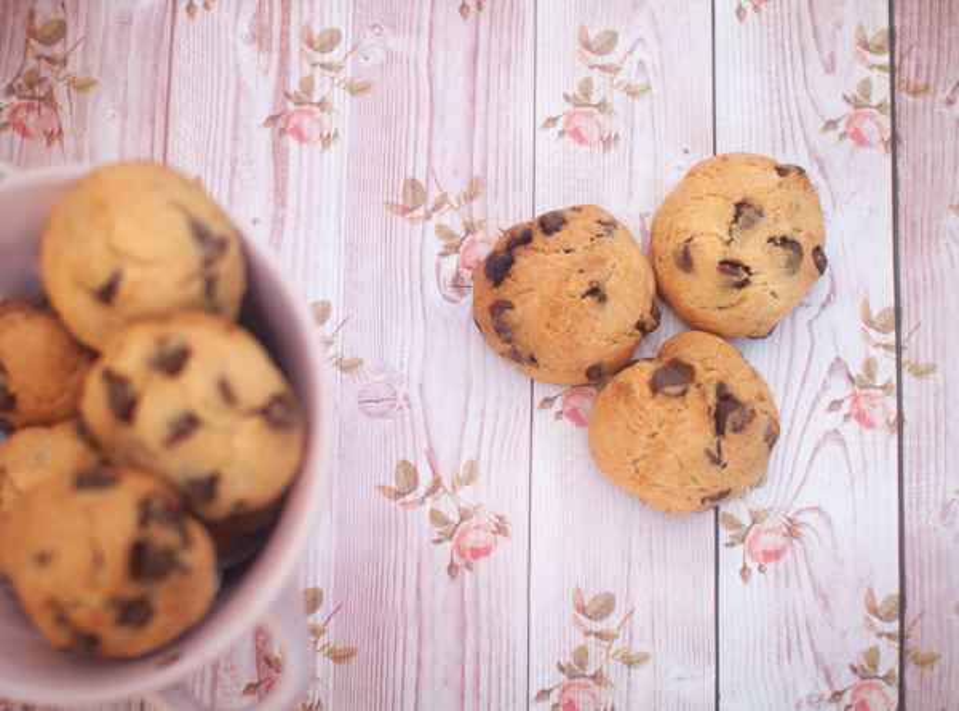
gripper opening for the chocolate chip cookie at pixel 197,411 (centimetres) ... 5.3
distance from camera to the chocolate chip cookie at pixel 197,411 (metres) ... 0.222
